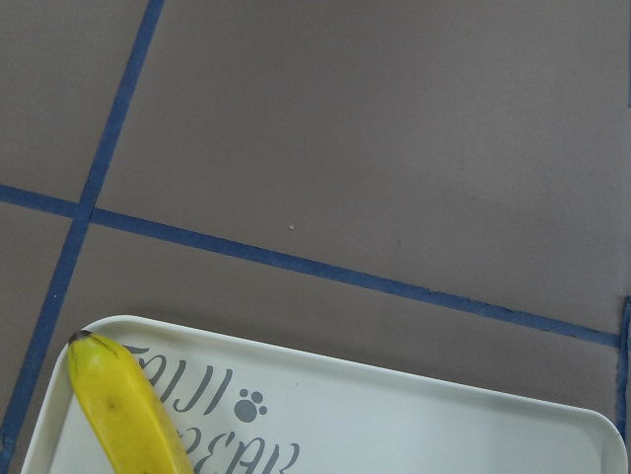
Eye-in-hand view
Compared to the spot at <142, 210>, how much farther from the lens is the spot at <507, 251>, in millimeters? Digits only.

55

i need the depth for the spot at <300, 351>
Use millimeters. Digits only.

290

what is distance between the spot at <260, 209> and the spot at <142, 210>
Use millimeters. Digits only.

75

